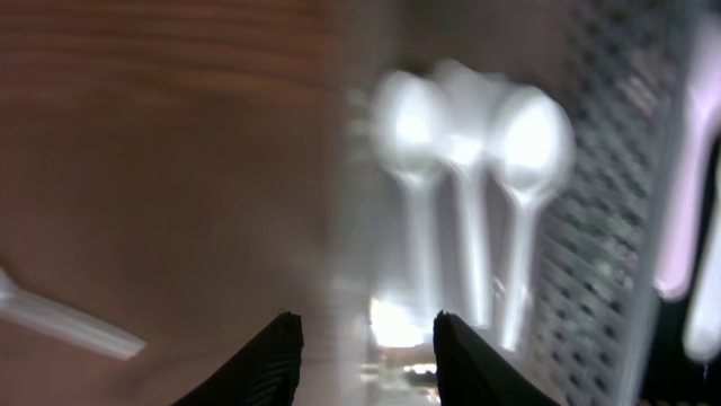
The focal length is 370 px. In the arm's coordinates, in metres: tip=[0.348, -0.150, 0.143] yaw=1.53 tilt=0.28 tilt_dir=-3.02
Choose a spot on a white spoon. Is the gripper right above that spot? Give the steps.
White spoon: pixel (534, 146)
Going straight down, the gripper lands at: (373, 215)
Error right in the picture: about 0.099 m
Error up in the picture: about 0.047 m
Picture right, in the arm's axes = (cos(yaw), sin(yaw)) = (cos(1.53), sin(1.53)) = (0.041, 0.999)
Picture up, in the arm's axes = (-sin(yaw), cos(yaw)) = (-0.999, 0.041)
Move = error right * picture right + error up * picture up = 0.099 * (0.041, 0.999) + 0.047 * (-0.999, 0.041) = (-0.043, 0.101) m
Goal = tip + move = (0.348, -0.150) + (-0.043, 0.101) = (0.305, -0.049) m
Distance to move = sqrt((-0.043)^2 + 0.101^2) = 0.110 m
Lined up (within 0.02 m)? 0.110 >= 0.02, so no
